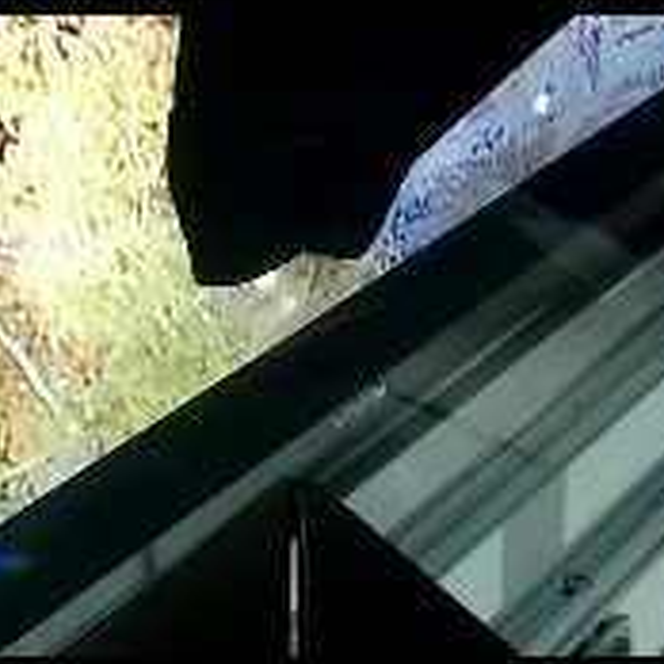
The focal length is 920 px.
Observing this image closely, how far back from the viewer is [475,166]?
11.44 inches

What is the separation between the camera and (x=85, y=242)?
0.212 m

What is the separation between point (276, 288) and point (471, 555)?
0.482 feet

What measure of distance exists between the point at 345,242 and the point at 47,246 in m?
0.091

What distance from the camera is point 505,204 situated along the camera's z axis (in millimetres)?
306

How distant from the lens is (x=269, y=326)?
0.255 meters

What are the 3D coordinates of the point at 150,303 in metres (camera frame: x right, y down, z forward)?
(-0.045, -0.007, 0.228)

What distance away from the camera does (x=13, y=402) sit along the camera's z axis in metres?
0.211

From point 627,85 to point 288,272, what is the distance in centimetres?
15.3

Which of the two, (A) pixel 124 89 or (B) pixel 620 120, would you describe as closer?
(A) pixel 124 89

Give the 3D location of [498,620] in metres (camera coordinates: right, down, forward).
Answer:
(0.066, 0.115, 0.368)

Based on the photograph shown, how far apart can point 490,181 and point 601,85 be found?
0.192 feet

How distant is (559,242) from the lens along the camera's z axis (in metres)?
0.329

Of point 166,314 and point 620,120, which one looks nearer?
point 166,314

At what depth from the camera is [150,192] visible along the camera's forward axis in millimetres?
219

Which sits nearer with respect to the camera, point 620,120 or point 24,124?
point 24,124

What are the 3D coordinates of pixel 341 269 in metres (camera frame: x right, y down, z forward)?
(0.003, -0.018, 0.267)

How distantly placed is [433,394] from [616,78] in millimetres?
126

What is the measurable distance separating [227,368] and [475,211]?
3.94 inches

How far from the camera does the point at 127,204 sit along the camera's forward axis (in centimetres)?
21.6

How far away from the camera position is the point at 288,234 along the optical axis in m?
0.250
